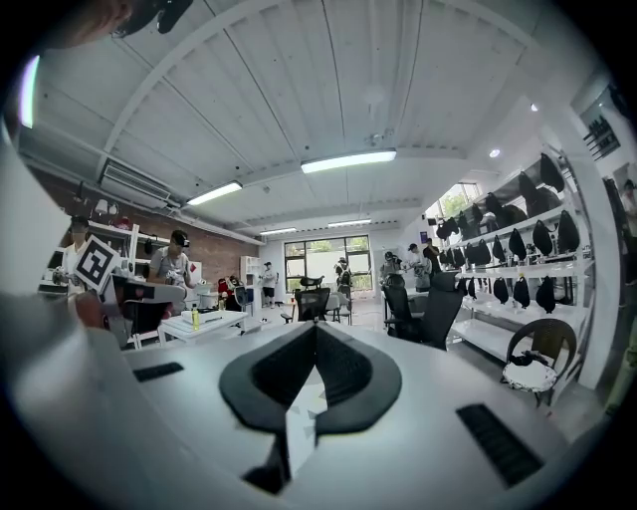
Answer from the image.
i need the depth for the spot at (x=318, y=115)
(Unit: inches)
52.0
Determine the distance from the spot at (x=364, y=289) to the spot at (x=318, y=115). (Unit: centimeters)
440.0
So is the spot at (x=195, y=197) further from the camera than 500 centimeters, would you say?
Nope.
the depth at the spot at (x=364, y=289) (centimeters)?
446.1
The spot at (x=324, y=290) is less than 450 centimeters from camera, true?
Yep.
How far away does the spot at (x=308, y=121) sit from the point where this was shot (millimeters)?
1396
